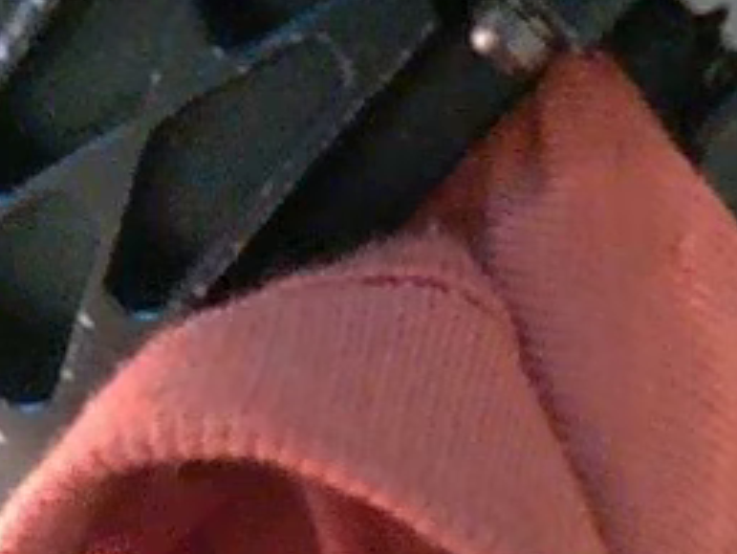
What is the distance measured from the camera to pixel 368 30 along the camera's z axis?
6.4cm

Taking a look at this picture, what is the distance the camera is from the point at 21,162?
6.8 cm

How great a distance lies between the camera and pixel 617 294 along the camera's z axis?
6.6cm

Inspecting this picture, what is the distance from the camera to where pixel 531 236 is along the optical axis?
6.6 cm

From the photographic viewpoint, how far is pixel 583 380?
65mm

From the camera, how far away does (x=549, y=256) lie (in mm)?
65

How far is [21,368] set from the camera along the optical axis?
0.236 feet
